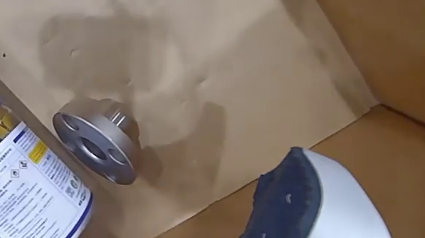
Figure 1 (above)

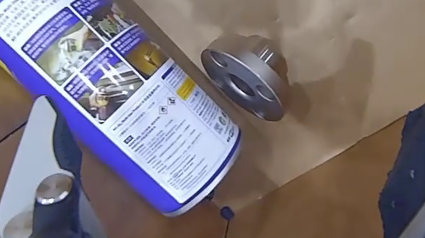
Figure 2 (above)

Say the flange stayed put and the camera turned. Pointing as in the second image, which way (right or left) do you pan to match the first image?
right

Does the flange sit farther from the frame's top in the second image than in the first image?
no

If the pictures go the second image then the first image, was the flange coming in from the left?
no

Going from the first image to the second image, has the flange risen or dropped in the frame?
risen

